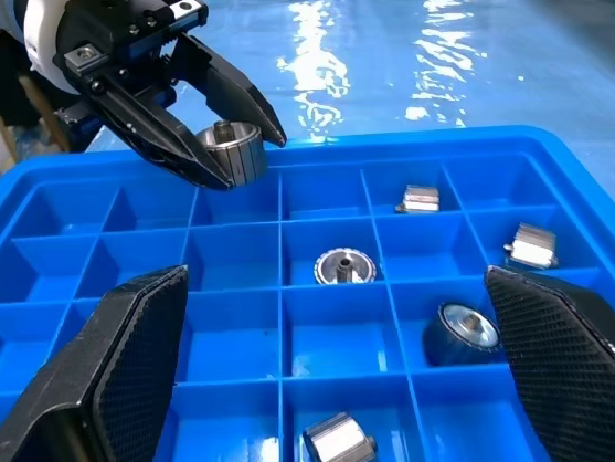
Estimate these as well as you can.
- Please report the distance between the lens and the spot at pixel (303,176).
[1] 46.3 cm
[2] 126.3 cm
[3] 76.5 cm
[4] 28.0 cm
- 4
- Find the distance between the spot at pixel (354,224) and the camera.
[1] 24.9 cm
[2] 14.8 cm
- 1
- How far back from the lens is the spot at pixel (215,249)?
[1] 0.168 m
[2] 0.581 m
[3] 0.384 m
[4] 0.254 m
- 4
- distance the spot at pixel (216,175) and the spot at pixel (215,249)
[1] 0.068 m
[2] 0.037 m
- 1
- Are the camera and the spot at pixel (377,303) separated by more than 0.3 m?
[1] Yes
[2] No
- 2
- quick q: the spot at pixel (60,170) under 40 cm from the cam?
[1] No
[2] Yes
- 2
